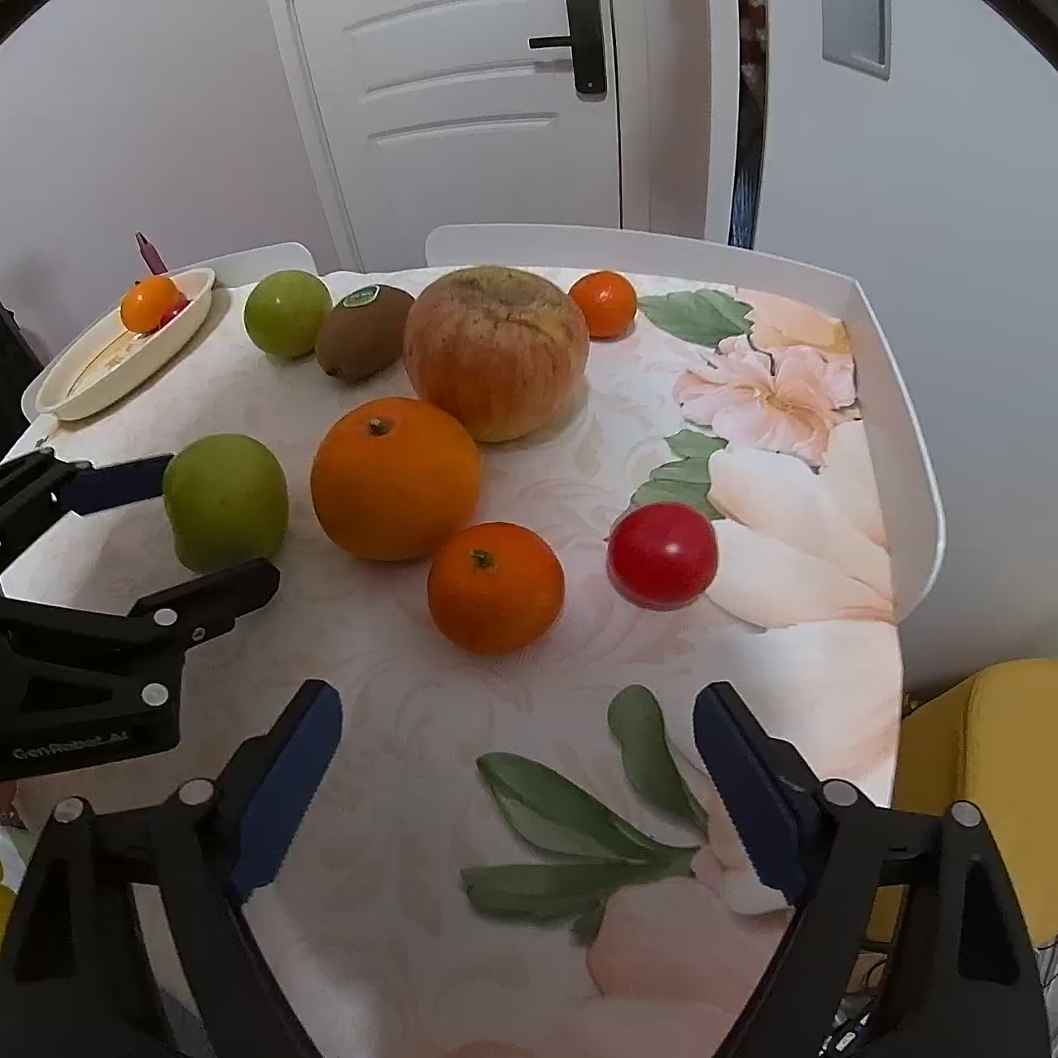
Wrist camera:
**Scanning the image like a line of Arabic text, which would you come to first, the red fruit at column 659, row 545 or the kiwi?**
the red fruit

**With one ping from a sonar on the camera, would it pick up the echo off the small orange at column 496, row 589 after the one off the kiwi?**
no

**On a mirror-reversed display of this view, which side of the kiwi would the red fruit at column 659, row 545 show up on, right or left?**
left

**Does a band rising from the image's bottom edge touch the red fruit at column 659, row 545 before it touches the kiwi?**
yes

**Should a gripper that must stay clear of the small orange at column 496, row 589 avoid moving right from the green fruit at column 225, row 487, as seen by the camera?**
yes

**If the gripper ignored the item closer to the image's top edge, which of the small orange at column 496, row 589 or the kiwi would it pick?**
the small orange

